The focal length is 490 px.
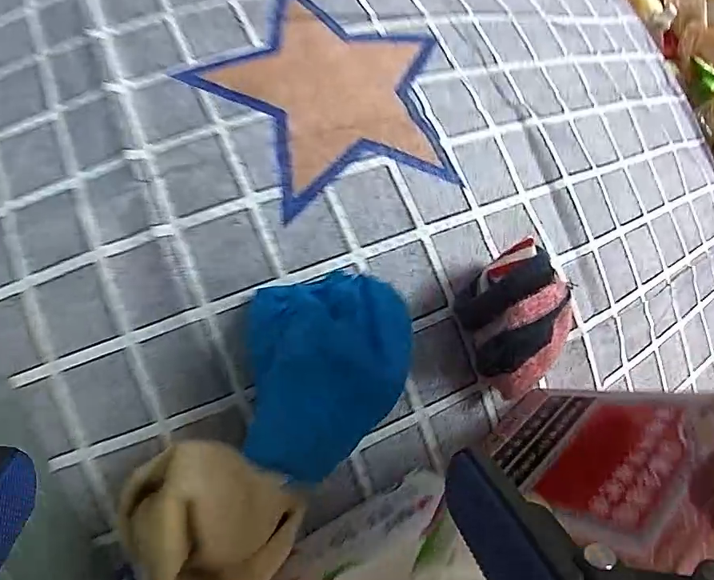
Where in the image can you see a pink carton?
[668, 478]

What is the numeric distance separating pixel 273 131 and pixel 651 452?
21.8 cm

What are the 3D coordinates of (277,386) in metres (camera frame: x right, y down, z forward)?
(-0.027, 0.033, 0.164)

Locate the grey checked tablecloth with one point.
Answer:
(61, 150)

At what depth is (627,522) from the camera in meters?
0.127

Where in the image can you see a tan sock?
(209, 530)

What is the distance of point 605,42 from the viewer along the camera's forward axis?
339 millimetres

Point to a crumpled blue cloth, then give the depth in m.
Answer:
(321, 366), 0.158 m

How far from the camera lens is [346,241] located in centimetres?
23.8

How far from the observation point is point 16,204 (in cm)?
19.0

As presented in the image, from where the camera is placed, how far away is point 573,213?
0.945 feet

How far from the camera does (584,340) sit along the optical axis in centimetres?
27.4

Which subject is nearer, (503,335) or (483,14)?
(503,335)

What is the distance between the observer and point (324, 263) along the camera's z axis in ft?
0.763

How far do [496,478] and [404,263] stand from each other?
0.520 ft

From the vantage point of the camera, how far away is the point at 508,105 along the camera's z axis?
0.287m

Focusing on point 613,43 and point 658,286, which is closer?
point 658,286

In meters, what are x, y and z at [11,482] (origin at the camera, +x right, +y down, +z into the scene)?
(-0.070, 0.041, 0.078)

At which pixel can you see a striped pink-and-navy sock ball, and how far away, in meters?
(516, 318), 0.206 meters

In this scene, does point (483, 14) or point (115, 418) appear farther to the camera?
point (483, 14)

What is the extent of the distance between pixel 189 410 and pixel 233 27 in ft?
0.669

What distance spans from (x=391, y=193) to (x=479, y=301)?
0.072 meters
